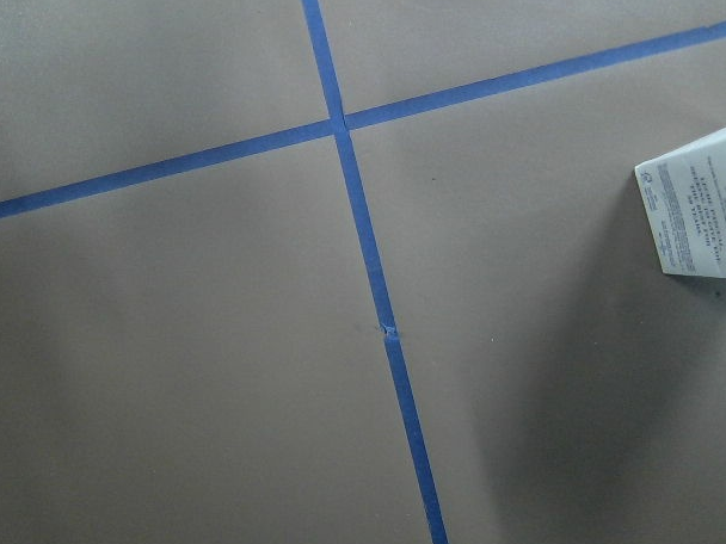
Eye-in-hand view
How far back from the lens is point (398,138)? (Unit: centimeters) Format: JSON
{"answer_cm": 34.8}
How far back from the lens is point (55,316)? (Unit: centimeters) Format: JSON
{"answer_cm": 35.3}
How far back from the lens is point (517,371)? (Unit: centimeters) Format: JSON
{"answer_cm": 35.5}
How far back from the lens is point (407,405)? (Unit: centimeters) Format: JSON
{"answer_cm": 35.6}
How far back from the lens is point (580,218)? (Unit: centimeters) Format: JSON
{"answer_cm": 35.0}
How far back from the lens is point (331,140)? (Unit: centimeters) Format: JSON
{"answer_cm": 34.8}
